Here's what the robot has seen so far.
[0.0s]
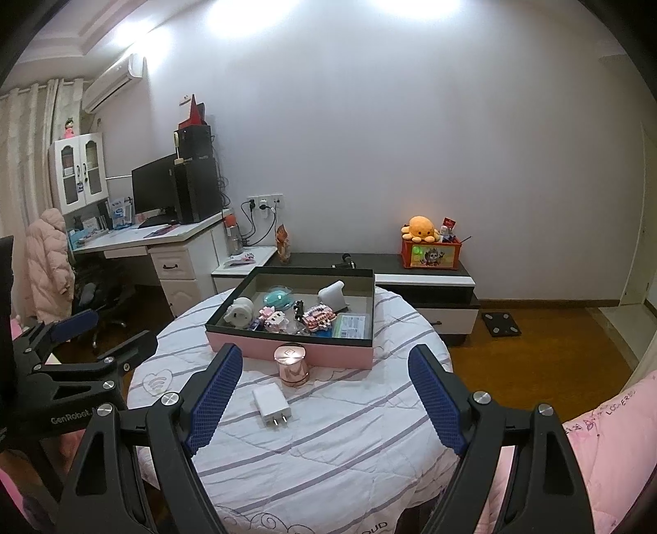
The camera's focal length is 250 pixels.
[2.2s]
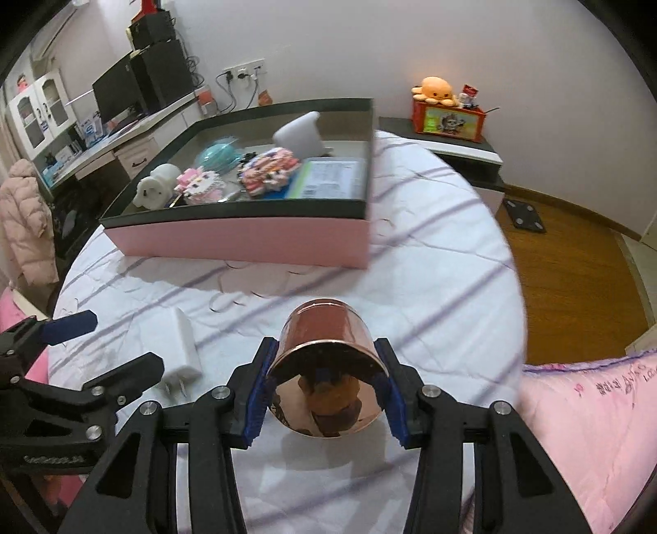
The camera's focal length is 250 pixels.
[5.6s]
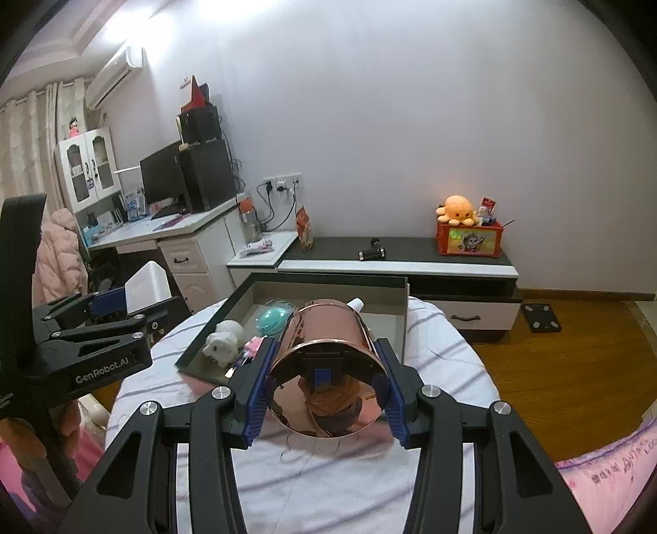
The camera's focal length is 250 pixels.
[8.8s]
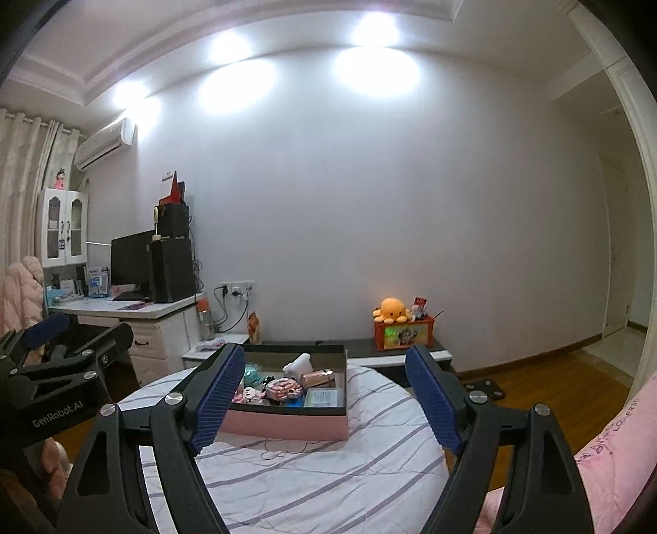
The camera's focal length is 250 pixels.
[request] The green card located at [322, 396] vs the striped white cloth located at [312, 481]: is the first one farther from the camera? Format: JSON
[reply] {"value": true}
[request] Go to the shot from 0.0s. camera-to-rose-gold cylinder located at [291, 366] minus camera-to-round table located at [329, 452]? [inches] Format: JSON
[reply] {"value_in": 3.3}
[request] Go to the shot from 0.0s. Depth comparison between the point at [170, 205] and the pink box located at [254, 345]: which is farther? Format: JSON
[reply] {"value": "point at [170, 205]"}
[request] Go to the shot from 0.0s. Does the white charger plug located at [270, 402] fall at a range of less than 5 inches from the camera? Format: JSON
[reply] {"value": false}
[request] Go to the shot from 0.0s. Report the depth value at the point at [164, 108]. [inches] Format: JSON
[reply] {"value_in": 50.4}
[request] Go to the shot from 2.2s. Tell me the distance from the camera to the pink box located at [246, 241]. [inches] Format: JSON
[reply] {"value_in": 7.0}
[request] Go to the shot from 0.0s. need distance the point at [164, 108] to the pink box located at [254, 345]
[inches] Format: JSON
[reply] {"value_in": 78.2}
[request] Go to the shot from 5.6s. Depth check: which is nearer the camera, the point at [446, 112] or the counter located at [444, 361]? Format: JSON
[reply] {"value": "counter located at [444, 361]"}
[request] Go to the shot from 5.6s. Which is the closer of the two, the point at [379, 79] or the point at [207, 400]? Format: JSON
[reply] {"value": "point at [207, 400]"}
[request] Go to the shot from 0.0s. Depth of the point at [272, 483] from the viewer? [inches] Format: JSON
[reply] {"value_in": 8.3}
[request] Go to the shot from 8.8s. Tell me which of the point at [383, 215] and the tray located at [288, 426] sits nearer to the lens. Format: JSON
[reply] {"value": "tray located at [288, 426]"}
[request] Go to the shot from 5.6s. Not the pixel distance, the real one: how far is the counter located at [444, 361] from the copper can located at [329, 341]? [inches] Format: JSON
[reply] {"value_in": 10.9}
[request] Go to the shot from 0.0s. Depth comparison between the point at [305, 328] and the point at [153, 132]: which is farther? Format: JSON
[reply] {"value": "point at [153, 132]"}
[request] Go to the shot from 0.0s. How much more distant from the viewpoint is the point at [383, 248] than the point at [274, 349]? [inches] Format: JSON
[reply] {"value_in": 46.5}
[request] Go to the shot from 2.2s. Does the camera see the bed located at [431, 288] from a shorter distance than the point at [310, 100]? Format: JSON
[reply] {"value": true}
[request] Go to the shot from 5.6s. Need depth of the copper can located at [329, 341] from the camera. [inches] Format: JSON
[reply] {"value_in": 3.4}
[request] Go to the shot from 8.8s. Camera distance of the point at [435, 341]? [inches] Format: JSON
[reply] {"value_in": 55.1}
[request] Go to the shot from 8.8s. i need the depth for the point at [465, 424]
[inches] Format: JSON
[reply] {"value_in": 2.5}
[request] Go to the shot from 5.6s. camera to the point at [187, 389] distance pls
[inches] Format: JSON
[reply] {"value_in": 12.3}
